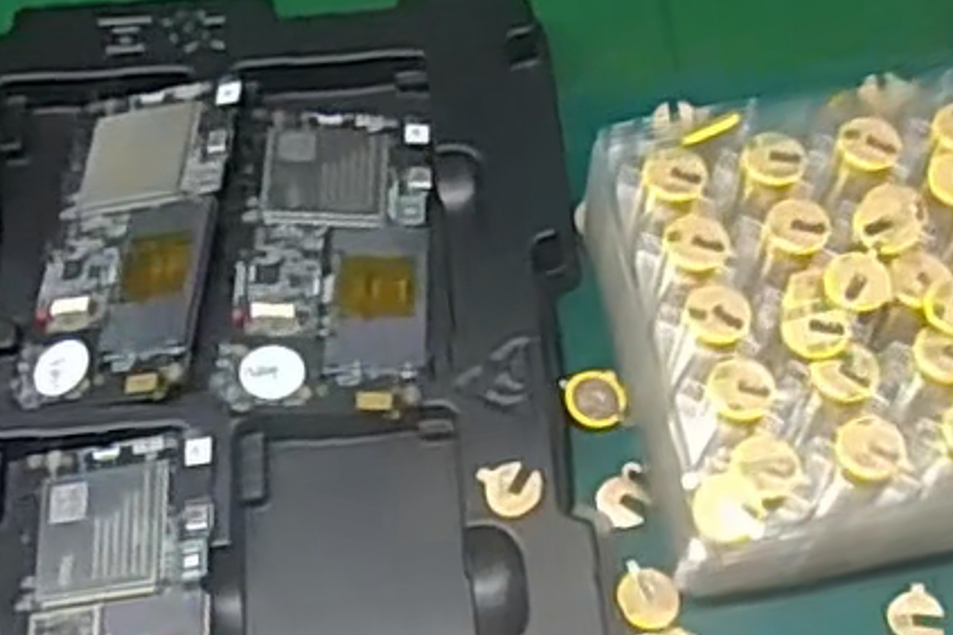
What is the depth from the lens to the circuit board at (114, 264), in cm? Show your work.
Opposite edges: (172, 87), (108, 401)
Actual size across the view ≈ 10.8 cm
Size in the image = √((172 − 108)² + (401 − 87)²) = 320 px
Focal length ≈ 1320 px
Depth = focal length × actual size / size in the image = 1320 × 10.8 / 320 = 44.6 cm
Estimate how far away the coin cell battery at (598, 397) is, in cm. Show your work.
Opposite edges: (562, 401), (628, 401)
Actual size across the view ≈ 2.2 cm
Size in the image = 628 − 562 = 66 px
Depth = focal length × actual size / size in the image = 1320 × 2.2 / 66 = 44.0 cm
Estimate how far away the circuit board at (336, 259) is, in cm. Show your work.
Opposite edges: (306, 107), (306, 408)
Actual size across the view ≈ 10.0 cm
Size in the image = 408 − 107 = 301 px
Depth = focal length × actual size / size in the image = 1320 × 10.0 / 301 = 43.9 cm
